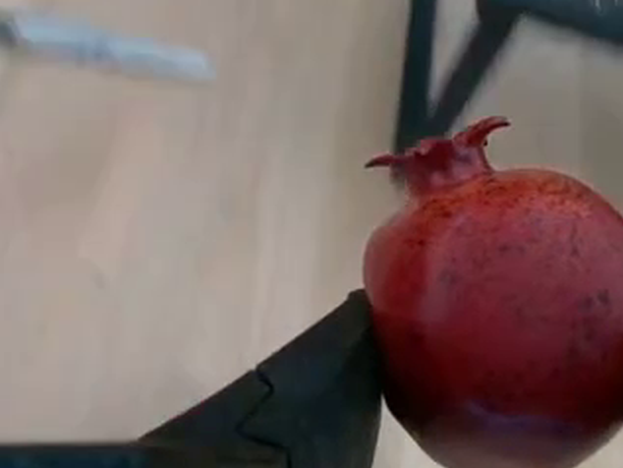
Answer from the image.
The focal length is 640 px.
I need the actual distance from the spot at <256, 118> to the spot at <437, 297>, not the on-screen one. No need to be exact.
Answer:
24 centimeters
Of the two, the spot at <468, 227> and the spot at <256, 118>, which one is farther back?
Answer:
The spot at <256, 118>
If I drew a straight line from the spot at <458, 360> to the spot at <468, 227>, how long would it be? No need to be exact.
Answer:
2 centimeters
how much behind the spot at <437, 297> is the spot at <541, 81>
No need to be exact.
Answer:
27 centimeters
